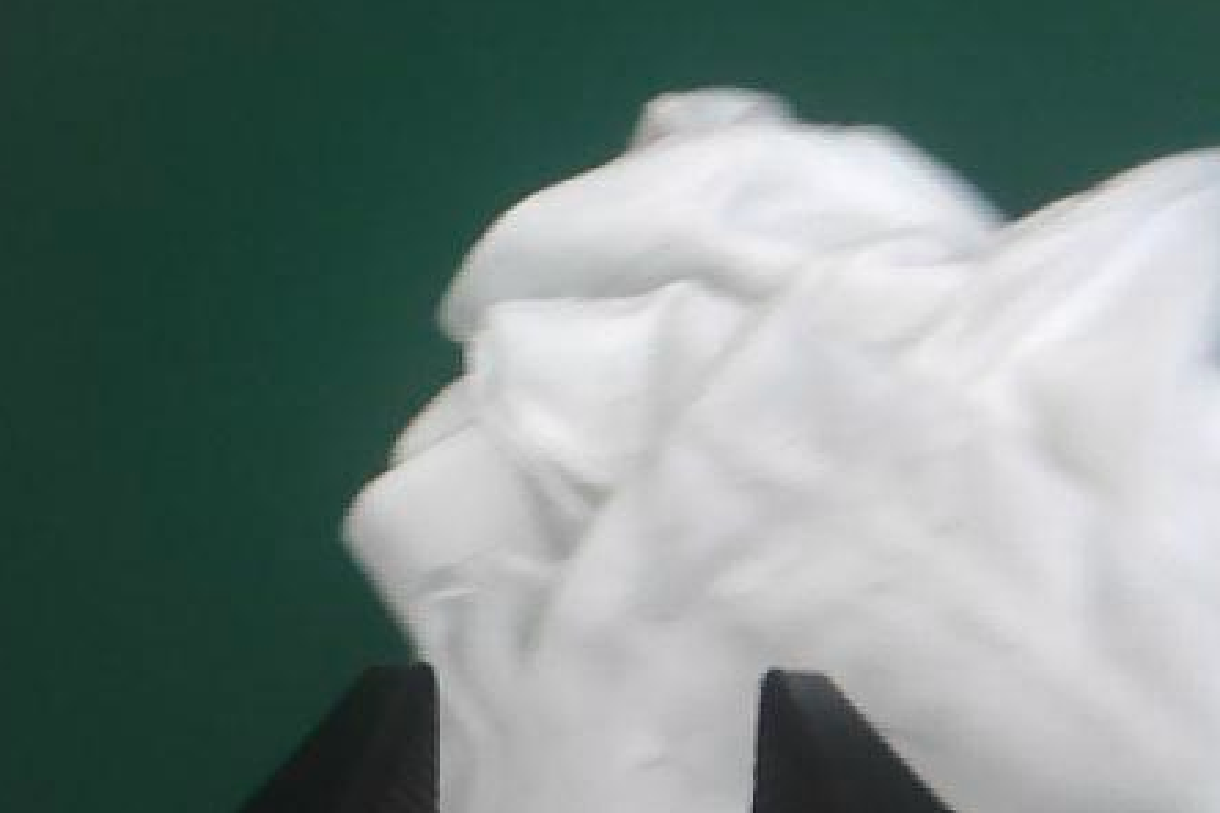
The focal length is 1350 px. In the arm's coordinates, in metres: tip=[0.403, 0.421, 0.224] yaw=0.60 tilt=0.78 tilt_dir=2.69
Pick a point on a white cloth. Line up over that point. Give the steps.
White cloth: at (792, 410)
Where the gripper would land: (908, 799)
Offset right in the picture: about -0.016 m
Offset up in the picture: about 0.068 m
Picture right, in the arm's axes = (cos(yaw), sin(yaw)) = (cos(0.60), sin(0.60)) = (0.825, 0.565)
Picture up, in the arm's axes = (-sin(yaw), cos(yaw)) = (-0.565, 0.825)
Move = offset right * picture right + offset up * picture up = -0.016 * (0.825, 0.565) + 0.068 * (-0.565, 0.825) = (-0.052, 0.047) m
Target = tip + move = (0.403, 0.421) + (-0.052, 0.047) = (0.351, 0.468) m
Distance to move = sqrt((-0.052)^2 + 0.047^2) = 0.070 m
Lined up before the move (within 0.02 m)? 0.070 >= 0.02, so no
